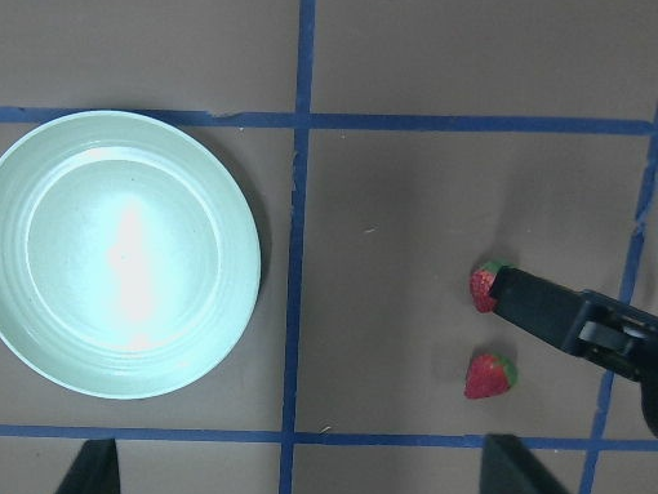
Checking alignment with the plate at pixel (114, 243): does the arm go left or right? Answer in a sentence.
Aligning the TCP with the plate at pixel (114, 243) requires a shift to the left.
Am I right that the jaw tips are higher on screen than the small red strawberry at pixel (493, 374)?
No.
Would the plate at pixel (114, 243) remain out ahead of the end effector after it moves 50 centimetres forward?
no
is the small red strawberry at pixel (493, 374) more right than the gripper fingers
yes
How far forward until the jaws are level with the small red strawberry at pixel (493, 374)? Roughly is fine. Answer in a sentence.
Along where the gripper points, the separation between its tips and the small red strawberry at pixel (493, 374) is 27 centimetres.
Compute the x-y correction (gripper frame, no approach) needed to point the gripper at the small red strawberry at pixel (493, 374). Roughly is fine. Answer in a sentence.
To line the gripper up with the small red strawberry at pixel (493, 374) in its own frame, it should move 15 centimetres to the right and 7 centimetres down.
